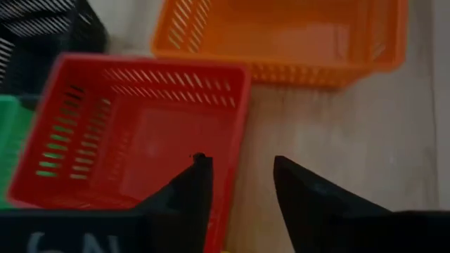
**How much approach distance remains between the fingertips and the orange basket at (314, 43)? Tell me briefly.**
4.6 in or so.

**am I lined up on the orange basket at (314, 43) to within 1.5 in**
no

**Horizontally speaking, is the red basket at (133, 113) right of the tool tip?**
no

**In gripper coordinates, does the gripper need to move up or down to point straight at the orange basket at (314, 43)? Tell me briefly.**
Go up.

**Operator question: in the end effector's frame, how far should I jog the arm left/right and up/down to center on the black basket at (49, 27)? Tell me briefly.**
You'd move 8.0 in left and 3.0 in up.

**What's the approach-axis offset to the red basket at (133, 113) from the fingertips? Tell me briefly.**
Close to 4.5 in.

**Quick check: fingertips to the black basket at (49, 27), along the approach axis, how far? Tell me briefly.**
Estimated 6.6 in.

